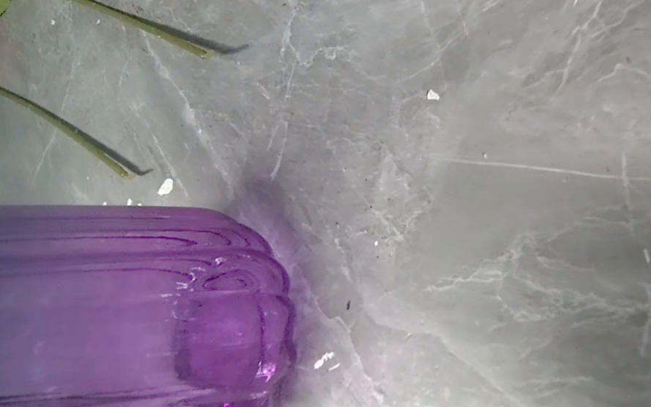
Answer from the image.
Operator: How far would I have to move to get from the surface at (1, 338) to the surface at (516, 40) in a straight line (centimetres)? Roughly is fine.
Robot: 19 cm or so.
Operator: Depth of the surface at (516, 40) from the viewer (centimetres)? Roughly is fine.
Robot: It's roughly 17 cm from the lens.
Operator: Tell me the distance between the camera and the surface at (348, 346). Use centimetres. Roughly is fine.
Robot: 20 cm.
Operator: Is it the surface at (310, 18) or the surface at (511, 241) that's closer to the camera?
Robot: That would be the surface at (511, 241).
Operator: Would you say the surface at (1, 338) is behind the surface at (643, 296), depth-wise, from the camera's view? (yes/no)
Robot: yes
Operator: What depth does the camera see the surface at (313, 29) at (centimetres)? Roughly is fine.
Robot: Somewhere near 25 cm.
